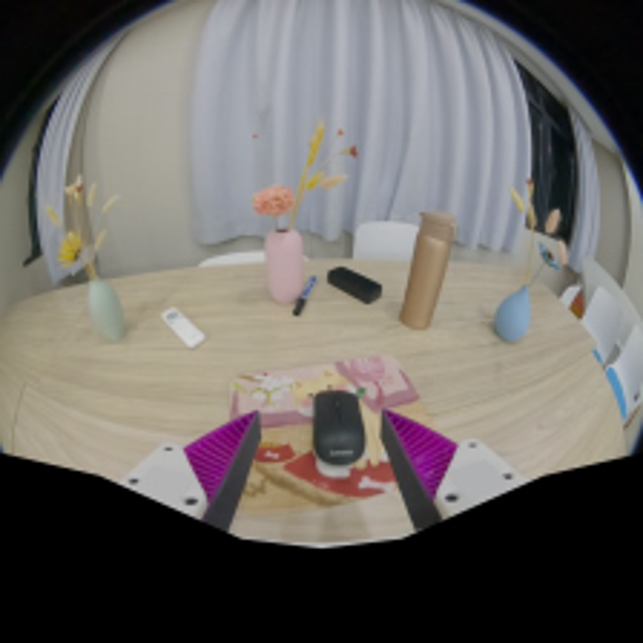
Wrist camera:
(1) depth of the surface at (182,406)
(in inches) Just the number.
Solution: 11.7
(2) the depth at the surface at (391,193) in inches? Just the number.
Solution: 37.7
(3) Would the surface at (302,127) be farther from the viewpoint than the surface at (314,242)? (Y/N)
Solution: N
